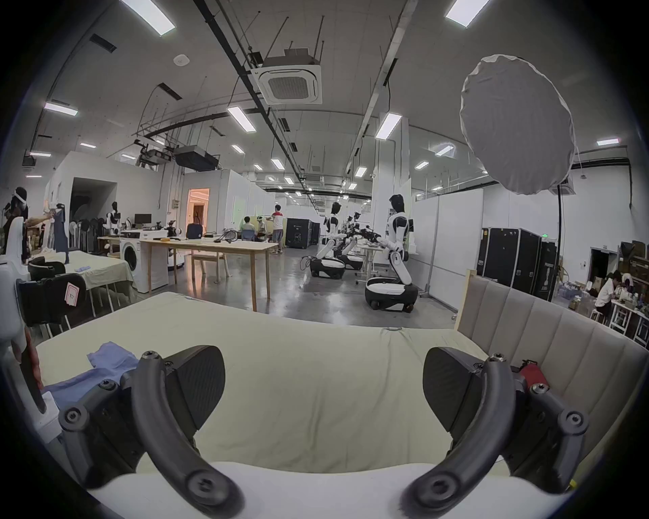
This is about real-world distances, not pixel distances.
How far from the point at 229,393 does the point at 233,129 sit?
8908 millimetres

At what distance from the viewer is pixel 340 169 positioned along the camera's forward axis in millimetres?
8459

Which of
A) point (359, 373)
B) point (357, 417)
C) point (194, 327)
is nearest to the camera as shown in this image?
point (357, 417)

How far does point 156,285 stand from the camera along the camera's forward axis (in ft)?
6.62

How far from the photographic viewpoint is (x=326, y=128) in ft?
20.75

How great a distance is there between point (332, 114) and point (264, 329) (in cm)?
694.5

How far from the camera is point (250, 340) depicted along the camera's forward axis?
29.68 inches

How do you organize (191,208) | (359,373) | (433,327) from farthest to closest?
(191,208) > (433,327) > (359,373)

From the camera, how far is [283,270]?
437.0 cm

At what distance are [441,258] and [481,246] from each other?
1.81 m

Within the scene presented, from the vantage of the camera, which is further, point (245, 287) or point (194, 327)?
point (245, 287)

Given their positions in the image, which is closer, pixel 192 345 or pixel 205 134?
pixel 192 345

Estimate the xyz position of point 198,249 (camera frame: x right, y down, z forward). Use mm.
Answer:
(-1298, -107, 1707)

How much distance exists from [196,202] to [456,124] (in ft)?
32.89

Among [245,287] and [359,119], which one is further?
[359,119]

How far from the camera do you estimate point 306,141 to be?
23.721ft

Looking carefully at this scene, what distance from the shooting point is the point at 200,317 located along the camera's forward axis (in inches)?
34.10

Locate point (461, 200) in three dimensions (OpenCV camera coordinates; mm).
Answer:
(2010, -873, 2269)

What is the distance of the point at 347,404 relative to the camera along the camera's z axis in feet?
1.52

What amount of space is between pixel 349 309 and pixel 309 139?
7459 millimetres

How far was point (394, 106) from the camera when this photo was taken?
14.145 feet

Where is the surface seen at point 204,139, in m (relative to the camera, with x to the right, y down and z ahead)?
(-5.102, -5.116, 6.056)

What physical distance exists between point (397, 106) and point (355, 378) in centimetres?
653.4
